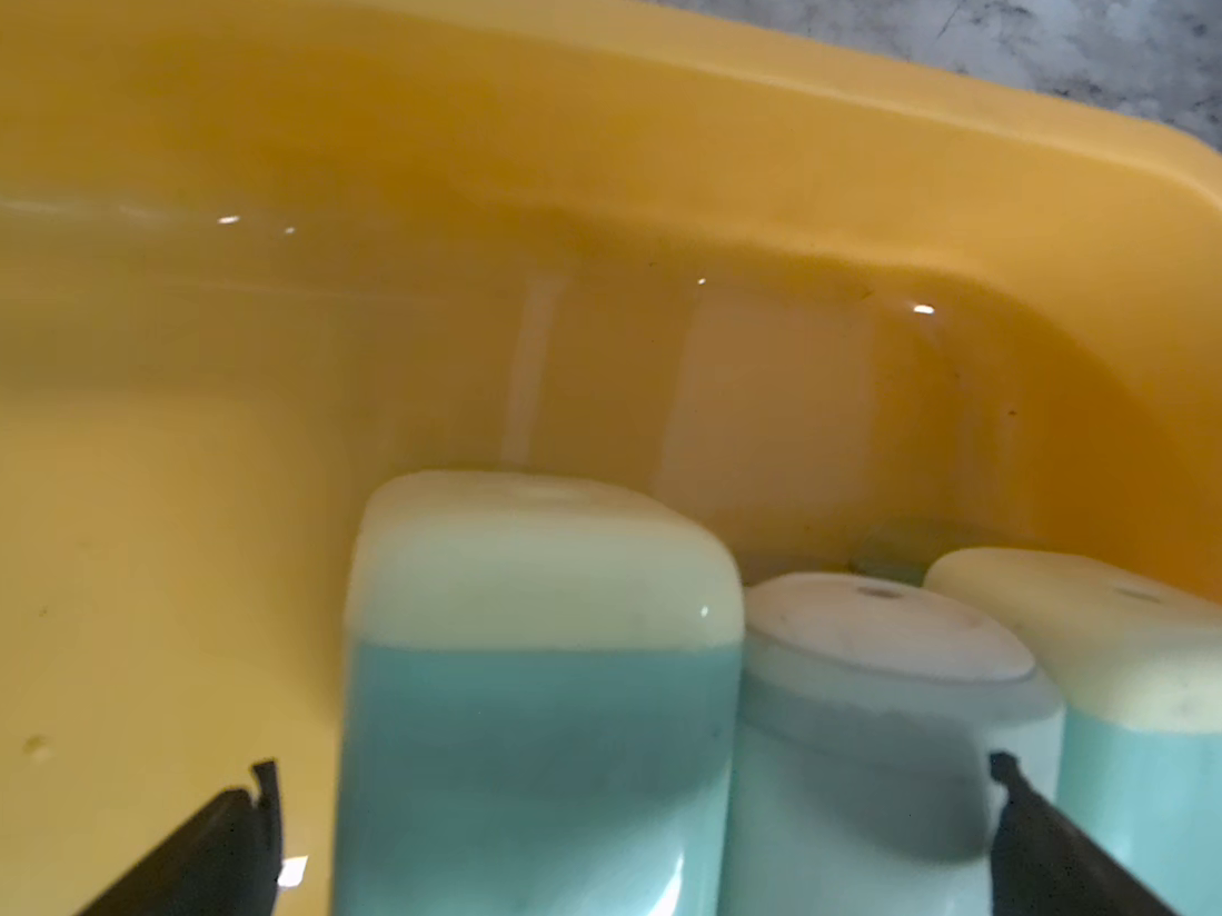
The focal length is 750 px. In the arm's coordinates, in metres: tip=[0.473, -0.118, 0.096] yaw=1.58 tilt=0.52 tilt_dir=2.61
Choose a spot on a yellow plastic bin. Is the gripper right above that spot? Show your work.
Yellow plastic bin: pixel (60, 227)
Spot straight below the gripper: (612, 821)
Error right in the picture ≈ -0.088 m
Error up in the picture ≈ 0.081 m
Picture right, in the arm's axes = (cos(yaw), sin(yaw)) = (cos(1.58), sin(1.58)) = (-0.009, 1.000)
Picture up, in the arm's axes = (-sin(yaw), cos(yaw)) = (-1.000, -0.009)
Move = error right × picture right + error up × picture up = -0.088 × (-0.009, 1.000) + 0.081 × (-1.000, -0.009) = (-0.080, -0.089) m
New position = tip + move = (0.473, -0.118) + (-0.080, -0.089) = (0.393, -0.207) m
Length of the move = √((-0.080)² + (-0.089)²) = 0.120 m
Lined up (within 0.02 m)? 0.120 ≥ 0.02, so no
